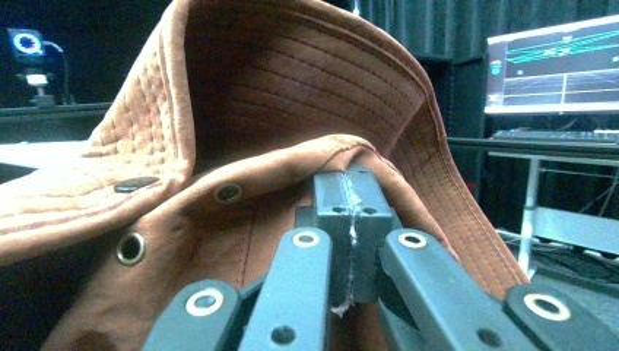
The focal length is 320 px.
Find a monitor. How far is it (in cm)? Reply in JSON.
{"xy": [554, 63], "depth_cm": 131.0}
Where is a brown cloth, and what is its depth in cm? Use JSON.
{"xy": [273, 92], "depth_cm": 17.3}
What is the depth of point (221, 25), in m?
0.151
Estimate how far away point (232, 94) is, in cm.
17.4
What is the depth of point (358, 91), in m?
0.183
